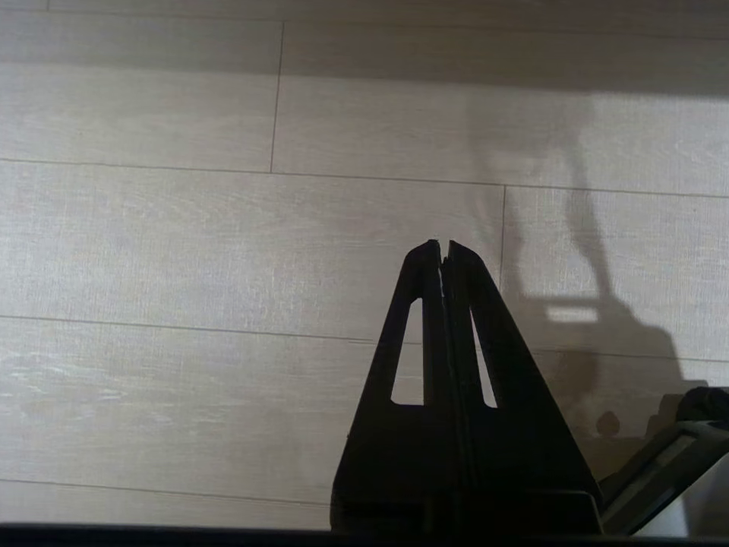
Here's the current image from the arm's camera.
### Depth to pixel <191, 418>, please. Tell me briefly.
0.612 m from the camera.

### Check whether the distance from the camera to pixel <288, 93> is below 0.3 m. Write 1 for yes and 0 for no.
0

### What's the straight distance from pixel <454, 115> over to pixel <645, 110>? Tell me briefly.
My estimate is 0.232 m.

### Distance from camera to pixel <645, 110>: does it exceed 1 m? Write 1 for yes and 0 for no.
0

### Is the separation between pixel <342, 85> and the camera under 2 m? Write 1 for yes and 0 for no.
1

